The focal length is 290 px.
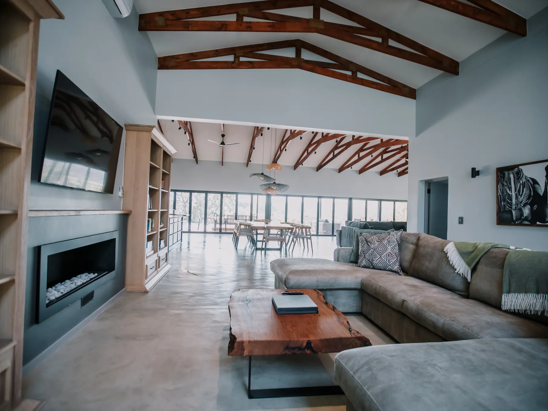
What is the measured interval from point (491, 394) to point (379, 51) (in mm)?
5159

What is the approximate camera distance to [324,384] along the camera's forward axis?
1739mm

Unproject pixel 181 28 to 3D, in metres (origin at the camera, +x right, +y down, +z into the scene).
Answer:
(-1.28, -2.45, 3.91)

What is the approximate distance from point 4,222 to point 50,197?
871mm

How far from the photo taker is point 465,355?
131cm

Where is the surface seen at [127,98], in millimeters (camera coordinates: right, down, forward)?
(-1854, -1357, 3559)

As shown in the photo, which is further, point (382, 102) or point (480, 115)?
point (382, 102)

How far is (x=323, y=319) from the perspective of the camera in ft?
6.03

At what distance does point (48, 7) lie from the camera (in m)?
1.37

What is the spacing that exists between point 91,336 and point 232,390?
1.37 meters

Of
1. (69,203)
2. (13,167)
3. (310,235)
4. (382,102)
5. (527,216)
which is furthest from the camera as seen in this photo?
(310,235)

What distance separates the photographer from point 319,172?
12744 mm

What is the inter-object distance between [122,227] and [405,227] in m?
6.01

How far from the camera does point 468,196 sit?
450 centimetres

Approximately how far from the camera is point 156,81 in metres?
4.80

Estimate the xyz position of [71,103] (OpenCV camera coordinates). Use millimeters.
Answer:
(-1545, -776, 2132)

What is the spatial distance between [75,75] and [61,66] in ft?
0.68

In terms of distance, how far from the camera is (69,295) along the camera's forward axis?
2.16 meters

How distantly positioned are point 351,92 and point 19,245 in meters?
5.60

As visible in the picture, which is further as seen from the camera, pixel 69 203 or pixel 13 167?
pixel 69 203

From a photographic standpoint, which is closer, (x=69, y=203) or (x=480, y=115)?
(x=69, y=203)

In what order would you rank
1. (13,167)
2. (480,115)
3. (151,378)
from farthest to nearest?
1. (480,115)
2. (151,378)
3. (13,167)

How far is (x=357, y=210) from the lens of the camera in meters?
13.2
